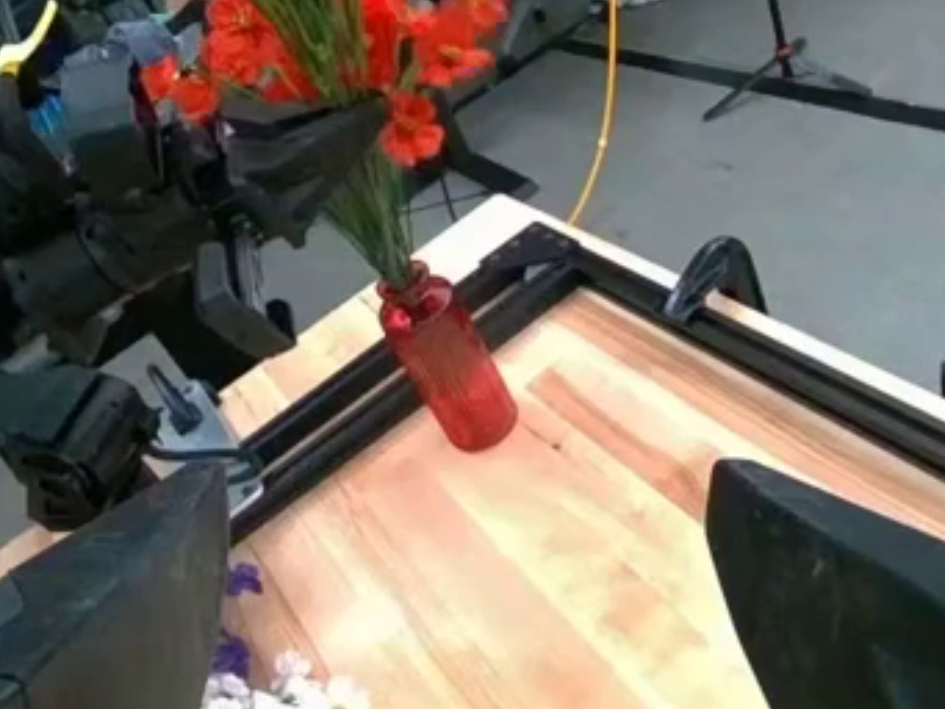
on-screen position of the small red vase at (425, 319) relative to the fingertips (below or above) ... above
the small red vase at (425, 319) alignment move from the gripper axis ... right: 2 millimeters; down: 117 millimeters
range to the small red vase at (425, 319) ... 531 millimeters
